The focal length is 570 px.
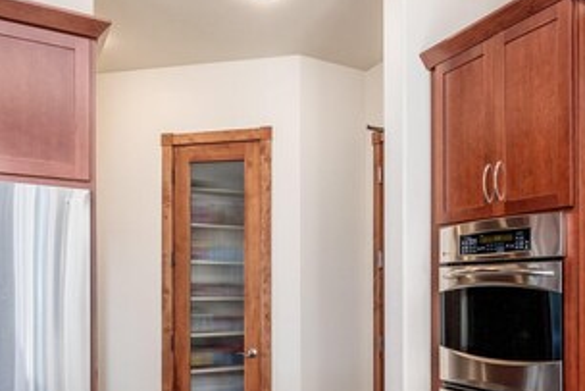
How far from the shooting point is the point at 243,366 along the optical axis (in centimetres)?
414

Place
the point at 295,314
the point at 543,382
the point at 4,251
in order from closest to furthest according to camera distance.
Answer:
the point at 543,382
the point at 4,251
the point at 295,314

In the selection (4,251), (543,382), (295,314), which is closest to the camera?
(543,382)

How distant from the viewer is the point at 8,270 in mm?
2456

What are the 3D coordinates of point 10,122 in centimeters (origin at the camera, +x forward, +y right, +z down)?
(263, -115, -28)

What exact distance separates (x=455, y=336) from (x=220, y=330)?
2272mm

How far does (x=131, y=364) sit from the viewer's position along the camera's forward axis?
14.0 feet

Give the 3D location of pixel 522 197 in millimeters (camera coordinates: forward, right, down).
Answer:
(2166, 903, 8)

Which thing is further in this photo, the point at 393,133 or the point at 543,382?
the point at 393,133

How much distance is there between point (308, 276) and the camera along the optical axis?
409cm

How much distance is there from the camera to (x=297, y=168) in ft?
13.7

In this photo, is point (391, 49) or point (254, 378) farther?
point (254, 378)

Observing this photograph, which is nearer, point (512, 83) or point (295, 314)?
point (512, 83)

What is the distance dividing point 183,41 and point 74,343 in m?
2.27

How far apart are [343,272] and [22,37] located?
95.7 inches

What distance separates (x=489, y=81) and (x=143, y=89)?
2910 mm

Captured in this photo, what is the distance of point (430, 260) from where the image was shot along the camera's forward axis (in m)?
2.64

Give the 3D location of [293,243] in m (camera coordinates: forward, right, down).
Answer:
(4.12, 0.02, 0.36)

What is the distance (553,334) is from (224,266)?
9.21ft

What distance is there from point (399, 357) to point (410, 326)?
16 centimetres

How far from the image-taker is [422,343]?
2.54 meters

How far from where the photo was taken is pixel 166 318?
425 centimetres

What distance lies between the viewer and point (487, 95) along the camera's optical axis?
241cm
